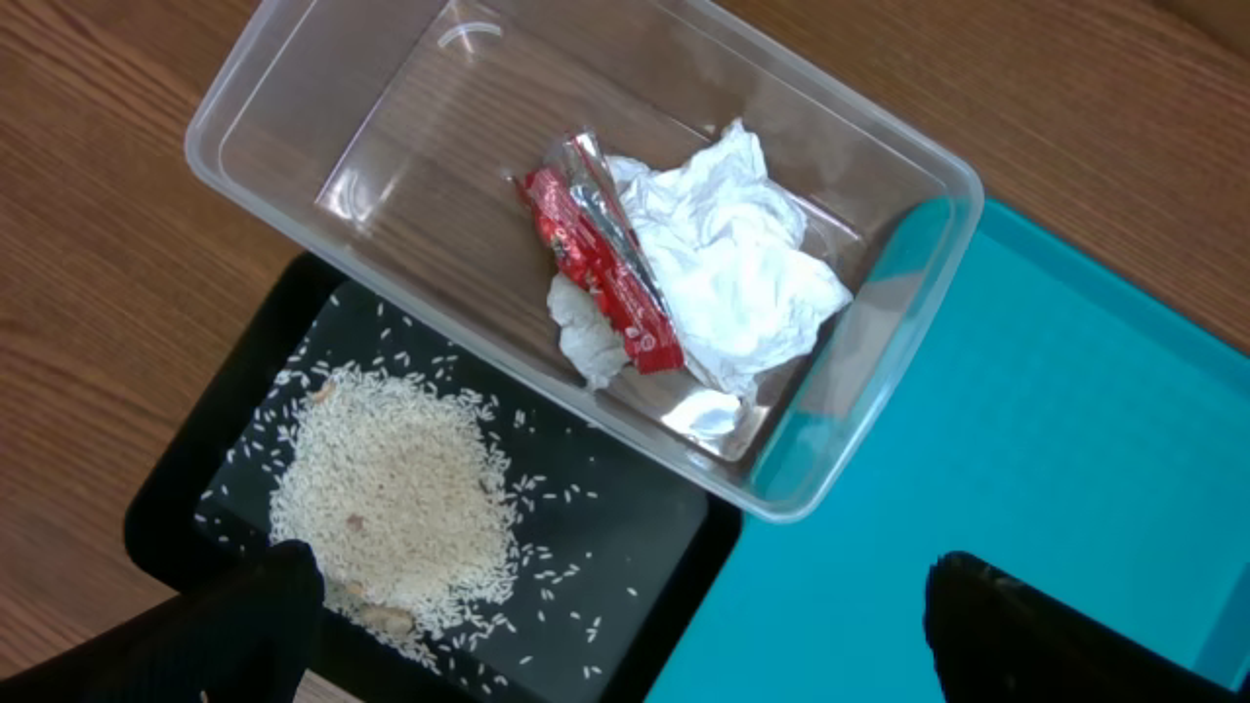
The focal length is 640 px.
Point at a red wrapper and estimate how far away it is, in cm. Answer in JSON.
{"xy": [567, 188], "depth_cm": 32.3}
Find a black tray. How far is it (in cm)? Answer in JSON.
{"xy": [657, 530], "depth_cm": 36.3}
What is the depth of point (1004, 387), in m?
0.381
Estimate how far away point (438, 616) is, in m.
0.351
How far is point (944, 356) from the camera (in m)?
0.380
